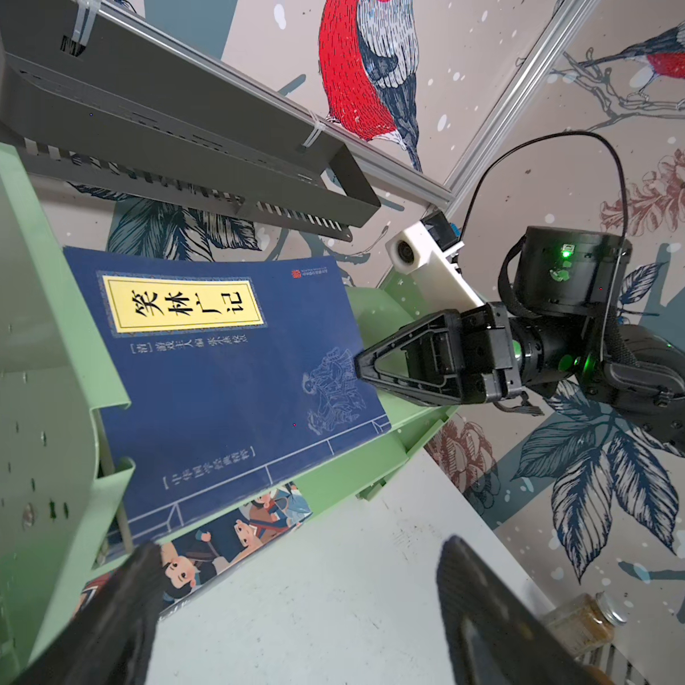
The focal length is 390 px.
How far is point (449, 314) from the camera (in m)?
0.290
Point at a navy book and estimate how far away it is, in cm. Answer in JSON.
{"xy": [234, 341], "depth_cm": 22.6}
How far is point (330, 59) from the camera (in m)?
0.516
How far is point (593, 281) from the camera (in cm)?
29.5
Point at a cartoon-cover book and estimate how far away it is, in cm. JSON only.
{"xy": [207, 550], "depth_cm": 31.2}
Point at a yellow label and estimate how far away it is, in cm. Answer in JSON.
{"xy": [150, 303], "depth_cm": 20.4}
